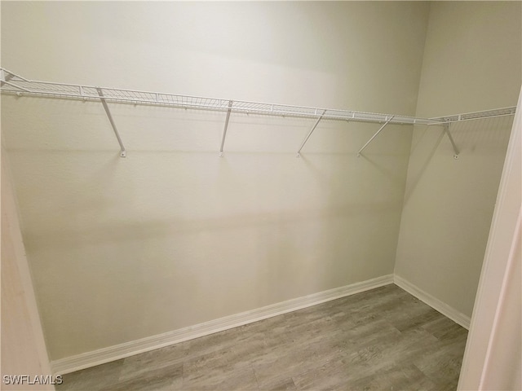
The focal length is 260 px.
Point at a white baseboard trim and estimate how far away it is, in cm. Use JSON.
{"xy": [210, 328], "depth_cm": 159.1}
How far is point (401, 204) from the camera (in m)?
2.02
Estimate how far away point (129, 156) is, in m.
1.27
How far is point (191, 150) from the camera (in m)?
1.37
